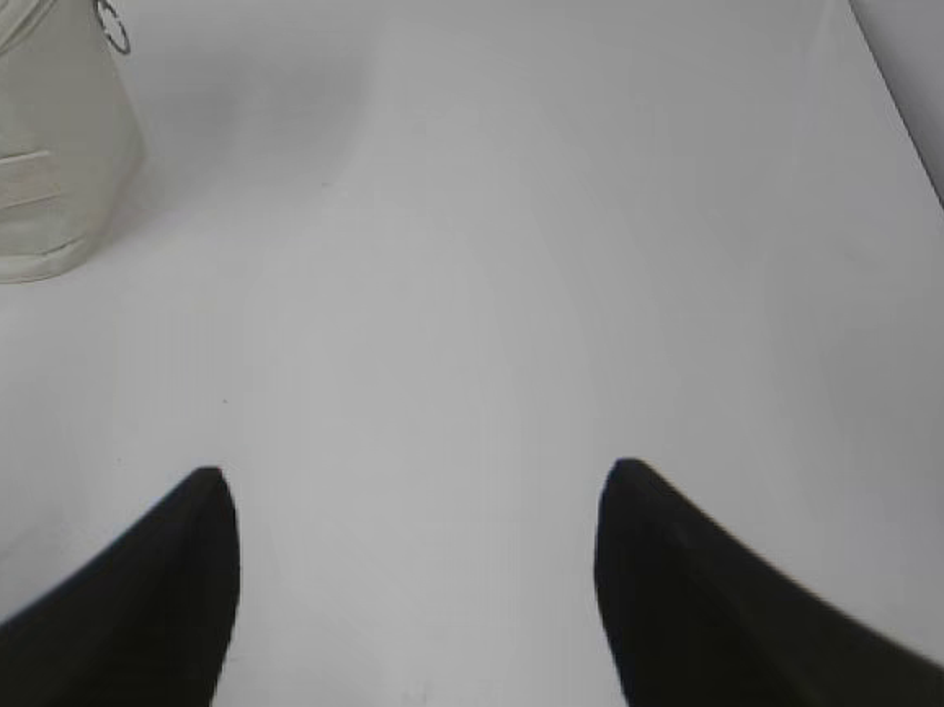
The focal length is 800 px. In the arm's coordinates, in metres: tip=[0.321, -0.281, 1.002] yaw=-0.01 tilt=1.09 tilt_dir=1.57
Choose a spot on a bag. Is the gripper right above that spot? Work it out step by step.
Bag: at (2, 147)
Spot straight below the gripper: below the image
Error right in the image ≈ -0.180 m
Error up in the image ≈ 0.240 m
Image right, in the arm's axes = (cos(yaw), sin(yaw)) = (cos(-0.01), sin(-0.01)) = (1.000, -0.010)
Image up, in the arm's axes = (-sin(yaw), cos(yaw)) = (0.010, 1.000)
Move = error right * image right + error up * image up = -0.180 * (1.000, -0.010) + 0.240 * (0.010, 1.000) = (-0.178, 0.242) m
Goal = tip + move = (0.321, -0.281) + (-0.178, 0.242) = (0.143, -0.039) m
Distance to move = sqrt((-0.178)^2 + 0.242^2) = 0.300 m
Lined up (within 0.02 m)? 0.300 >= 0.02, so no
